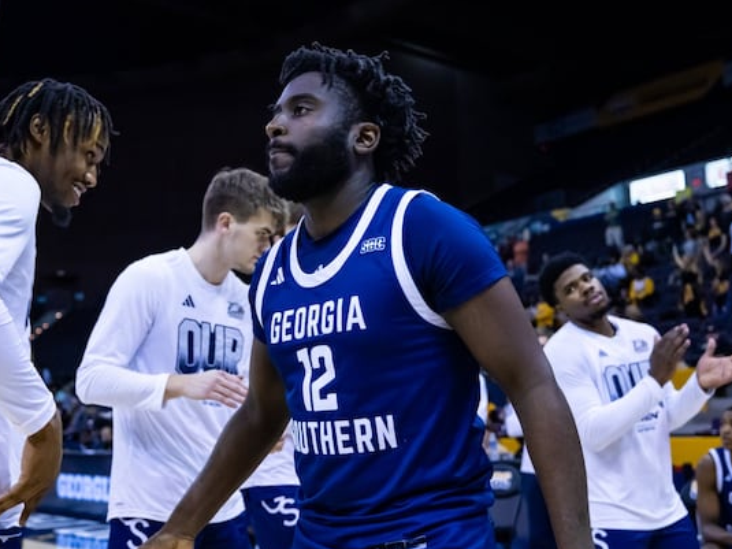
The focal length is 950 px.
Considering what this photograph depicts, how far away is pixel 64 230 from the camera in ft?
73.5

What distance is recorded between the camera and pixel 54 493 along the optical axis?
10.7 metres

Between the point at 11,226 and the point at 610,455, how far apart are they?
278 cm

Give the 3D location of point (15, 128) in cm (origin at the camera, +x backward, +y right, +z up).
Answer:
(-228, -85, 36)

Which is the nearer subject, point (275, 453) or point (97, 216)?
point (275, 453)

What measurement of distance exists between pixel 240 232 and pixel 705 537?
3.75 m

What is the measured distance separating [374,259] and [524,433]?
1.45 feet

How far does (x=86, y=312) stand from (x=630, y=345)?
20104mm

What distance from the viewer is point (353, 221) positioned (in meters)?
1.98

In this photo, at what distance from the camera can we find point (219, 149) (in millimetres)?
22921

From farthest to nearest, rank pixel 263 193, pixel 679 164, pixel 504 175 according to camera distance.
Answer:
pixel 504 175
pixel 679 164
pixel 263 193

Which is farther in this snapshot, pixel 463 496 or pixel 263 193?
pixel 263 193

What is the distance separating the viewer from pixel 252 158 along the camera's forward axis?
2287 centimetres

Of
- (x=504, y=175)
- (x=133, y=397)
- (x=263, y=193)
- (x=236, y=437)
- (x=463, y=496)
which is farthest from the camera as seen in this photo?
(x=504, y=175)

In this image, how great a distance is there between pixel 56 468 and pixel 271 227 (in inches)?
70.1

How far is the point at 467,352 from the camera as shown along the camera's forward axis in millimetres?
1858

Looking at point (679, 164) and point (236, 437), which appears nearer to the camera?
point (236, 437)

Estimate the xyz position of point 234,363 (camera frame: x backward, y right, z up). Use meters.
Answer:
(-3.57, -0.50, -0.34)

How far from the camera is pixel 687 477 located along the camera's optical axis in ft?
28.5

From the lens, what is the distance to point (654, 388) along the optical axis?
3.67 m

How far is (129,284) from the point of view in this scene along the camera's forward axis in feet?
10.7

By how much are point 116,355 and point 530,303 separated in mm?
13582

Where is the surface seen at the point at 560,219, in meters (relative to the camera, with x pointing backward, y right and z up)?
(-19.91, 4.04, 1.14)
